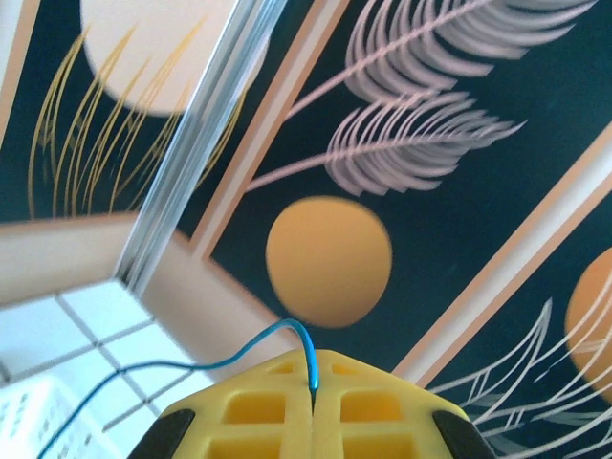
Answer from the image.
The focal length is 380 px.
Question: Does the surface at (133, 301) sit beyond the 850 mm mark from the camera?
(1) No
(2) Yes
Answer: 1

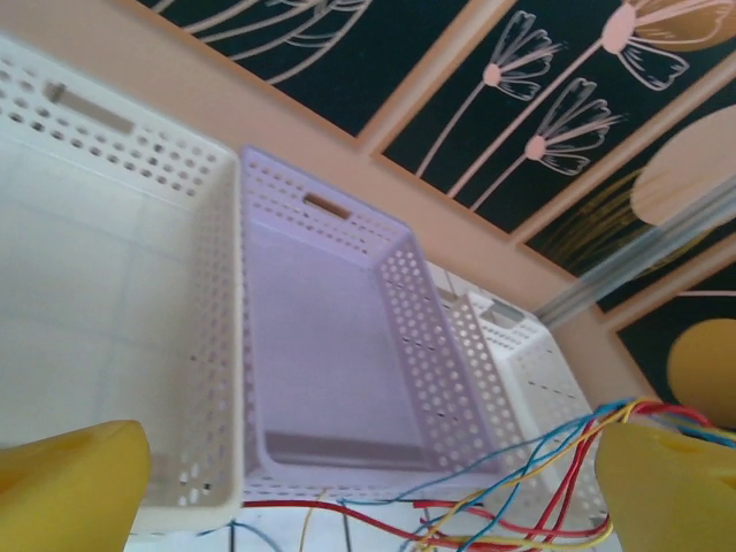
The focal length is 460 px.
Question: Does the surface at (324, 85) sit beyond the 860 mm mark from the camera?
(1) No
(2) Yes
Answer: 1

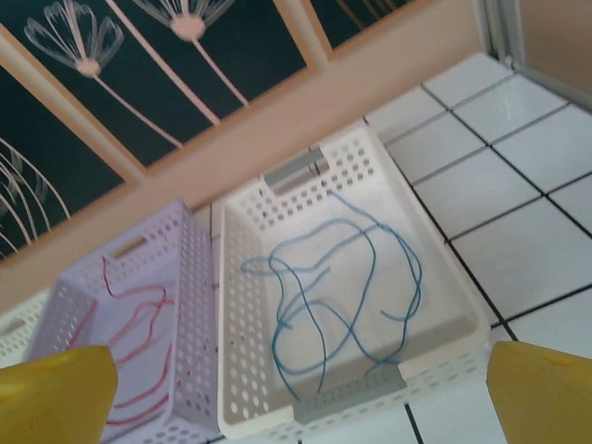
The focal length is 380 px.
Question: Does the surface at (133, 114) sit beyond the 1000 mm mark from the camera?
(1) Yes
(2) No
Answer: 2

